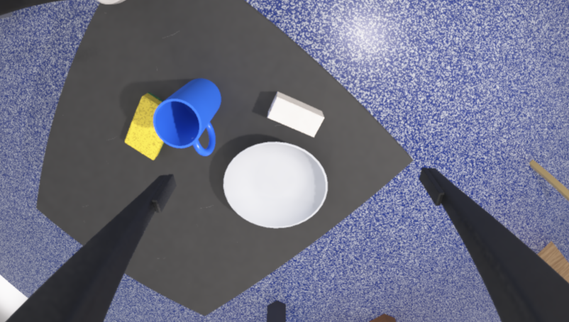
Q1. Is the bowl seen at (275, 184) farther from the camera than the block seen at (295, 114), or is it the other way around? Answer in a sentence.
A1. Comparing the bowl seen at (275, 184) with the block seen at (295, 114), the object at greater depth is the bowl.

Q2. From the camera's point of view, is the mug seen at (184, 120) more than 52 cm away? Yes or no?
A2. no

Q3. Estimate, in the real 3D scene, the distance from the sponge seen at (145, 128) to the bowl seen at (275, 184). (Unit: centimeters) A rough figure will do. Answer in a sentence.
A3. A string stretched from the sponge seen at (145, 128) to the bowl seen at (275, 184) would measure 25 cm.

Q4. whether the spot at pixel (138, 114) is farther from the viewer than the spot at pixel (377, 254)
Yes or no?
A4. no

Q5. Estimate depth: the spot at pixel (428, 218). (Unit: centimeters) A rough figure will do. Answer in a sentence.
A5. From the viewpoint of this photo, the spot at pixel (428, 218) is 151 cm away.

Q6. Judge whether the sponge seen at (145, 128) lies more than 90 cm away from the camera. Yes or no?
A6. no

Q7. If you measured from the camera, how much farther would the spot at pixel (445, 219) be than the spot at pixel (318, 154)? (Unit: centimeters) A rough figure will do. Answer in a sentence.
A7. Compared with the spot at pixel (318, 154), the spot at pixel (445, 219) is farther from the lens by 104 cm.

